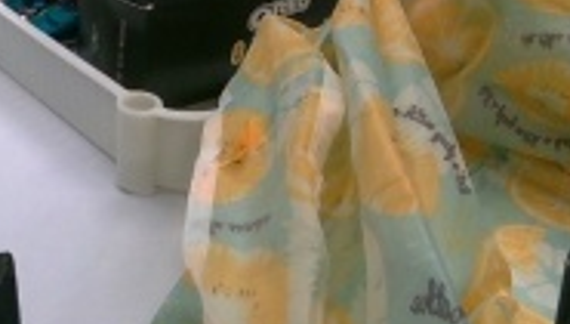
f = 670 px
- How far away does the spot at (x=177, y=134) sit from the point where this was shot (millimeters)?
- Around 243 mm.
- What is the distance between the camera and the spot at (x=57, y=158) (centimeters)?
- The depth is 26.4 cm.
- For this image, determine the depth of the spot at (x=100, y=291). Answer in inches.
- Roughly 8.3 in.
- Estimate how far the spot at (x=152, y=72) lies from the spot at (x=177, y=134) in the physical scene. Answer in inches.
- About 2.2 in.
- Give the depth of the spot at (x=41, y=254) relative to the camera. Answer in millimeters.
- I'd say 219 mm.
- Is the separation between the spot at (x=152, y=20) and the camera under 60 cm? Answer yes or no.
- yes
